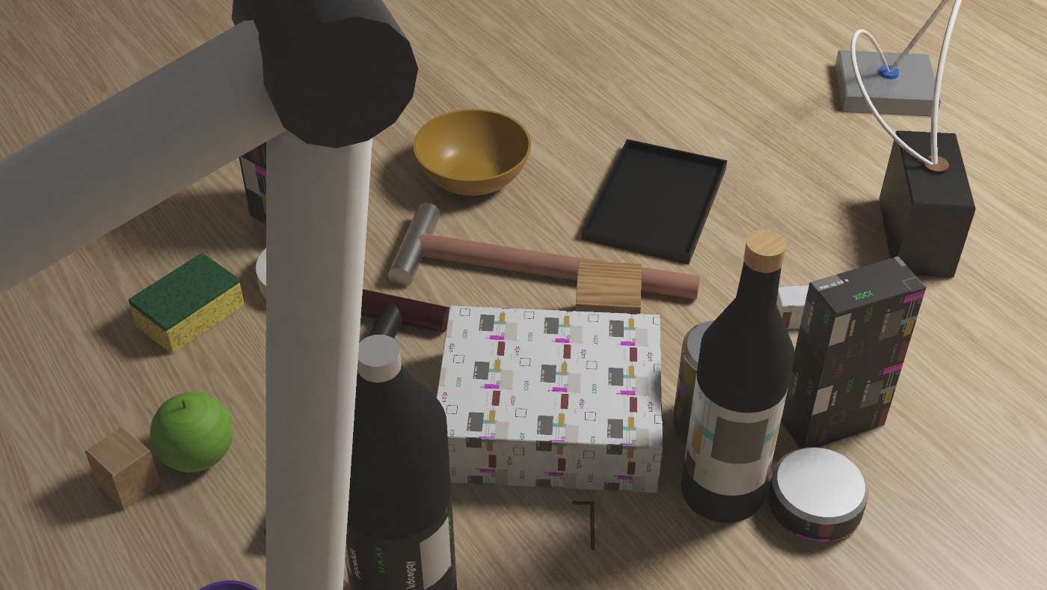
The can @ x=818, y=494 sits 1.12 meters from the camera.
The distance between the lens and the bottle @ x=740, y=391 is 1.03 meters.
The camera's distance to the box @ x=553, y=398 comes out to 1.16 meters.
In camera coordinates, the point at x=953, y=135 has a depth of 1.39 meters.
